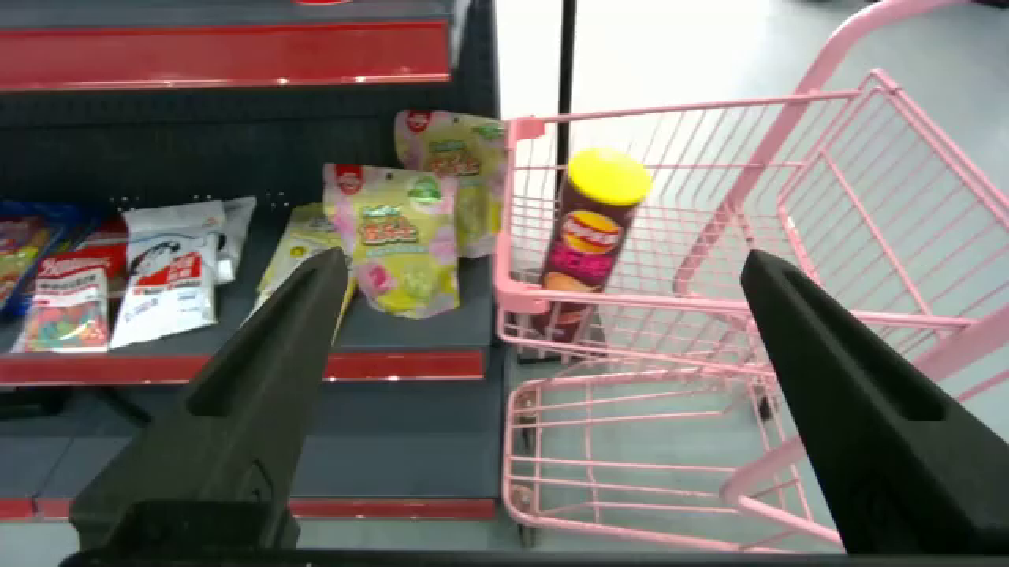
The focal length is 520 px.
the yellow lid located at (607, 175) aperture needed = 6.9 centimeters
